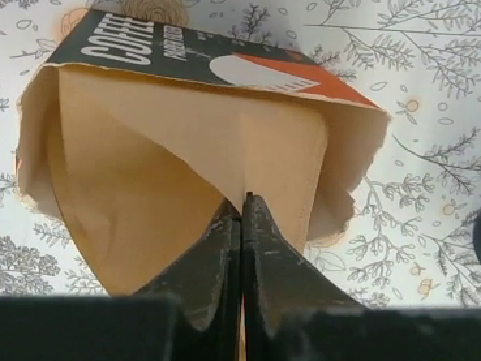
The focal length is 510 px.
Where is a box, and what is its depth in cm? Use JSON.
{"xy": [153, 120], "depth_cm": 16.0}
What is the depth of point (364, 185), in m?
0.361
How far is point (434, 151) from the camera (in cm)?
36.1
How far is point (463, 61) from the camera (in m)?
0.341
